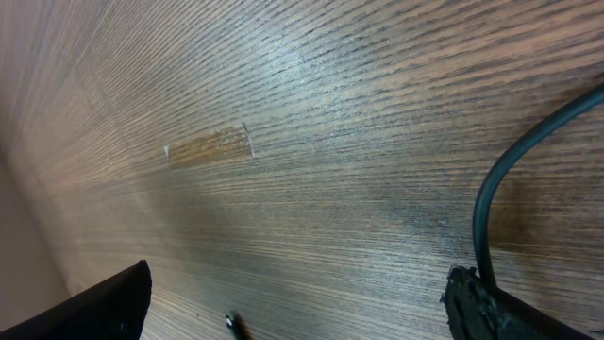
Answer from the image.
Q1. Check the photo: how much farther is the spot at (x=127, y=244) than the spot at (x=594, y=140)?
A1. 25.3 centimetres

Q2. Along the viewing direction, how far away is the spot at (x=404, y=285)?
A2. 12.8 centimetres

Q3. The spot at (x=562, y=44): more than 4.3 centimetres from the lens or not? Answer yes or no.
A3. yes

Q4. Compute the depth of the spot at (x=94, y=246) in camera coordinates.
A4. 42.4 centimetres

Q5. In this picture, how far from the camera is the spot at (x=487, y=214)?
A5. 9.1 centimetres

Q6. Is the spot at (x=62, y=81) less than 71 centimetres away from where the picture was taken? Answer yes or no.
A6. yes

